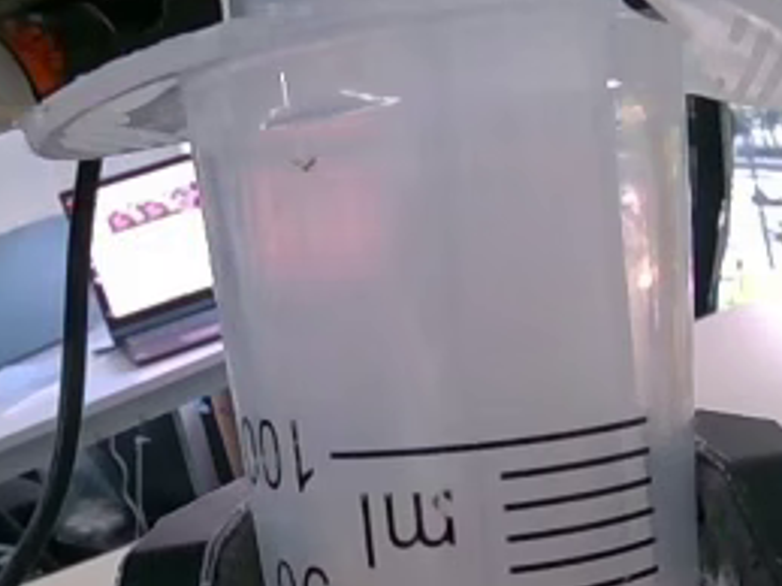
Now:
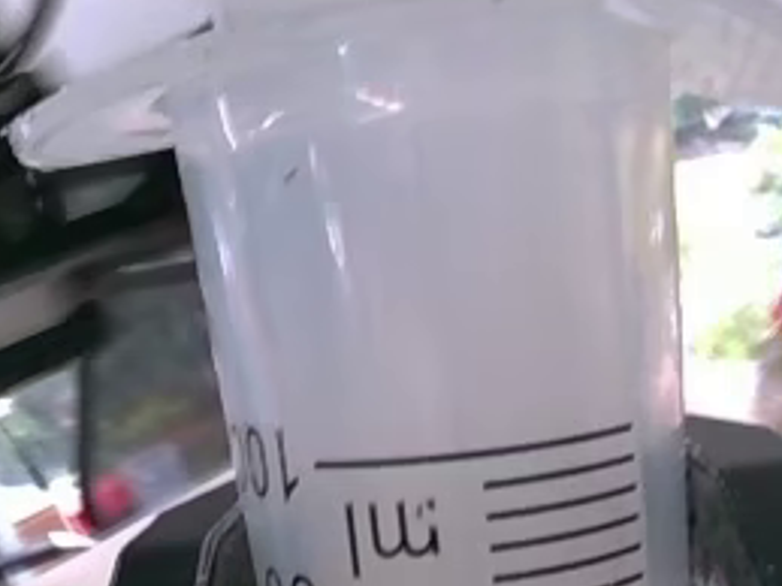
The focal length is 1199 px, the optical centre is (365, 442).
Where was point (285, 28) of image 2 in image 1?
moved
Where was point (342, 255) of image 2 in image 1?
moved
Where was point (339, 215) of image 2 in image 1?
moved
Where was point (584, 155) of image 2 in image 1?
moved
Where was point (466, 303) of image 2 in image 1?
moved
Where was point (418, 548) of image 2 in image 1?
moved
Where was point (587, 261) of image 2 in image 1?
moved
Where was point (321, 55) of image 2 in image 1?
moved
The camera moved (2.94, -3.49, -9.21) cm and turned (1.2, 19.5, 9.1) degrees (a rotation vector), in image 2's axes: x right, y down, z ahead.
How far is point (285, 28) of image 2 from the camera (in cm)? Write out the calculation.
Same point in image 1: it moved, so can't triangulate
Estimated depth ~ 7.6 cm
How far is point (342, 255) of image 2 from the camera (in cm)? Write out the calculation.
Same point in image 1: it moved, so can't triangulate
Estimated depth ~ 7.5 cm
